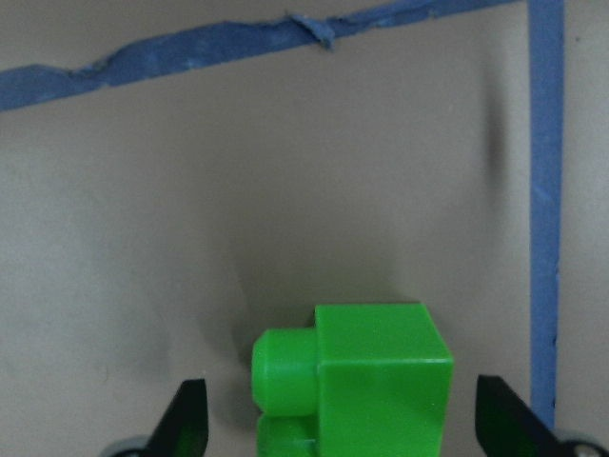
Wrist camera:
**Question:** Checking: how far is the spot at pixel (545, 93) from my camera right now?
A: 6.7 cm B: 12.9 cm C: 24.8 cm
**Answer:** B

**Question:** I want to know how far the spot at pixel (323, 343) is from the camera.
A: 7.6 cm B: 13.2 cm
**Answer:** B

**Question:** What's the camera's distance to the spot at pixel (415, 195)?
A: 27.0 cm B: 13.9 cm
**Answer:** B

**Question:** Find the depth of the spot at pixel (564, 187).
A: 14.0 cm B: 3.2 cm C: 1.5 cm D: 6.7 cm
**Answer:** A

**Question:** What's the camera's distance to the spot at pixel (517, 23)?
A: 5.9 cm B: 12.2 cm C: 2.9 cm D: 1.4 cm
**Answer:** B

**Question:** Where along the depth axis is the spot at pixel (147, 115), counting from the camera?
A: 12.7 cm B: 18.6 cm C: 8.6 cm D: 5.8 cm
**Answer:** A

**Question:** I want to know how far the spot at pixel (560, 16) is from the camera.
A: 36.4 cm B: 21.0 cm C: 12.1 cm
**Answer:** C

